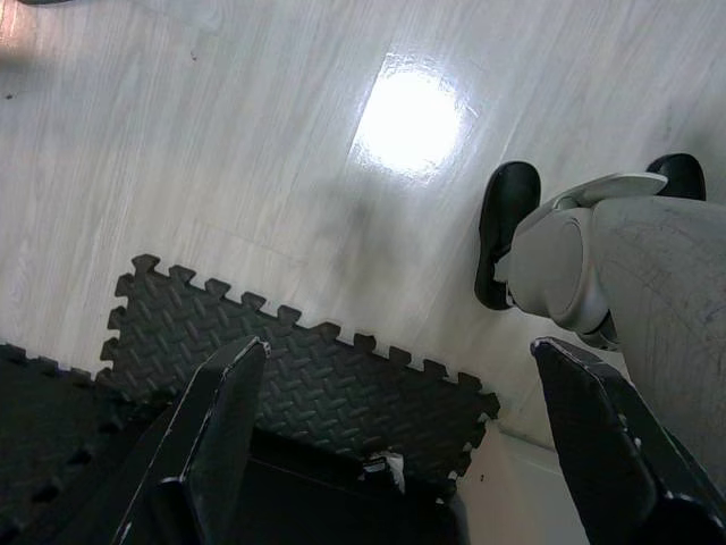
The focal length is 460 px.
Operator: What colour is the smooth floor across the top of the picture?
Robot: The floor is a pale whitish grey.
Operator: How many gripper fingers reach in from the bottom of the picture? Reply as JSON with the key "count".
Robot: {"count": 2}
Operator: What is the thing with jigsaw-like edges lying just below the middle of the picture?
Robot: An interlocking foam mat tile
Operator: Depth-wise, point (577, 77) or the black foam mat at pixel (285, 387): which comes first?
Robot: point (577, 77)
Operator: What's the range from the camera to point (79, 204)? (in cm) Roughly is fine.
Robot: 62 centimeters
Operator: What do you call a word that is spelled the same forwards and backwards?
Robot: A word that reads the same in both directions is called a palindrome.
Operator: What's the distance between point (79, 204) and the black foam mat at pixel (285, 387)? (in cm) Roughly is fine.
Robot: 37 centimeters
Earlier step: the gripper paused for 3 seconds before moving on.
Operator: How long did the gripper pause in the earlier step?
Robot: 3 seconds
